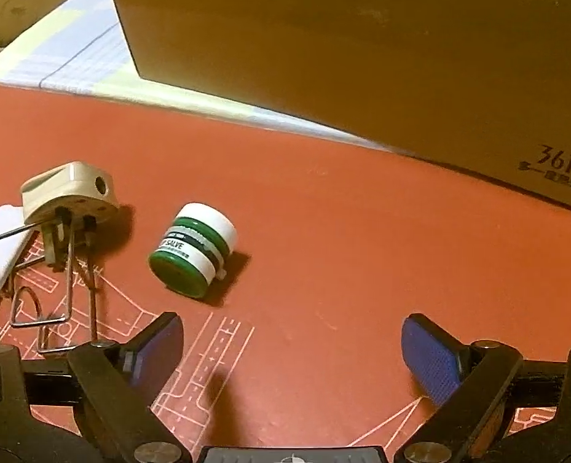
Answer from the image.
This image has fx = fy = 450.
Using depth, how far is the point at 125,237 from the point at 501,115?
20.4 cm
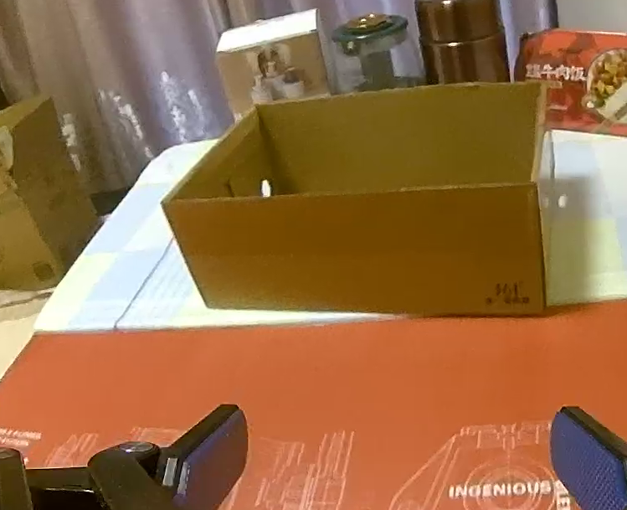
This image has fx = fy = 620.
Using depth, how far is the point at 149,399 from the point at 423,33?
54.4 cm
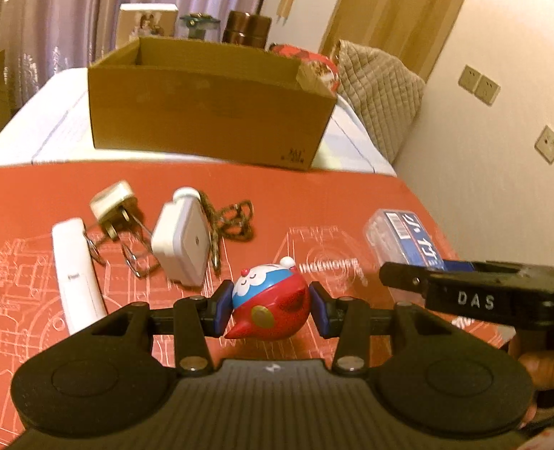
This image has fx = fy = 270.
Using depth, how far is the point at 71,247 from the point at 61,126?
28.6 cm
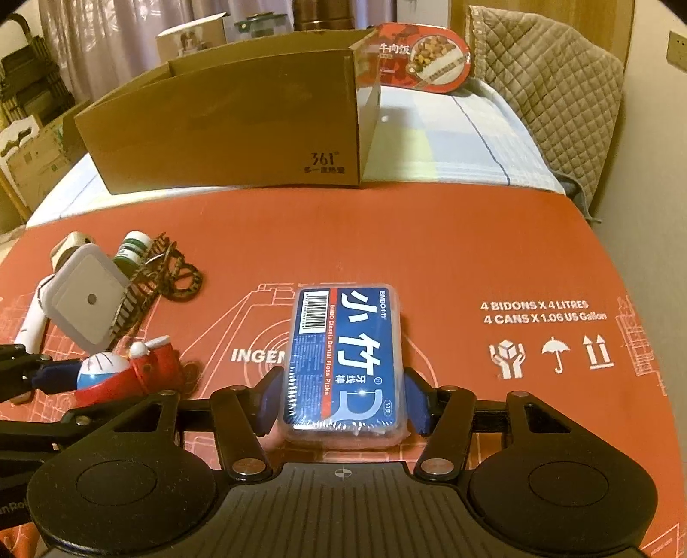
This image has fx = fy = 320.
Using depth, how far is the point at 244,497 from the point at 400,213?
24.5 cm
